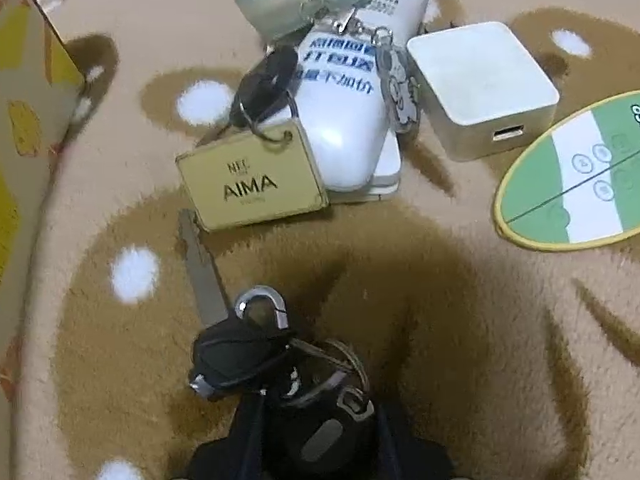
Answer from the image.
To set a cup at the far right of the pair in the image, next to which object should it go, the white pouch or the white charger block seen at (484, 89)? the white charger block
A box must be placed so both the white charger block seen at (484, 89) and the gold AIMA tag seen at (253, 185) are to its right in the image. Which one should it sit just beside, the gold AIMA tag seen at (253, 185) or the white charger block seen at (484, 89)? the gold AIMA tag
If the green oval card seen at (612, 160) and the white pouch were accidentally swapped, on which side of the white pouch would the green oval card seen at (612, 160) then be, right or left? left
